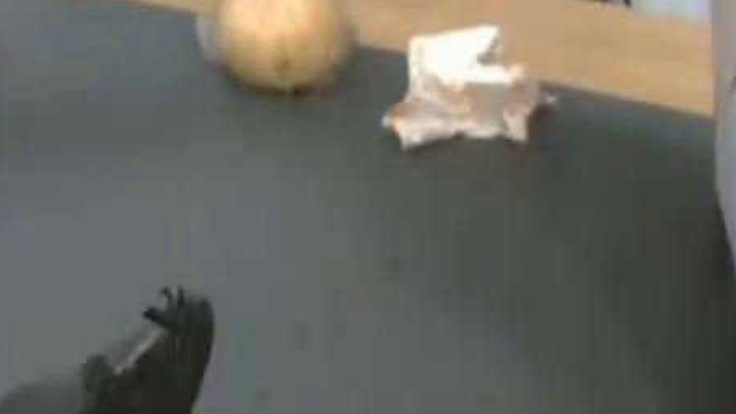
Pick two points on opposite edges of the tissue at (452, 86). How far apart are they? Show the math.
Actual size ≈ 8.4 cm
Edges: (405, 89), (537, 81)
Apparent size = √((537 − 405)² + (89 − 81)²) = 132 px
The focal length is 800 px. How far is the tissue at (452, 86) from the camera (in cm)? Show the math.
Distance from the camera = focal length × actual size ÷ apparent size = 800 × 8.4 ÷ 132 = 50.9 cm
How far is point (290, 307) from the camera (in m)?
0.331
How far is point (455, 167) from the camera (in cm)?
44.5
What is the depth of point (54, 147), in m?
0.405
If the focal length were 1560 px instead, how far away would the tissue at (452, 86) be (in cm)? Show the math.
Distance from the camera = focal length × actual size ÷ apparent size = 1560 × 8.4 ÷ 132 = 99.3 cm
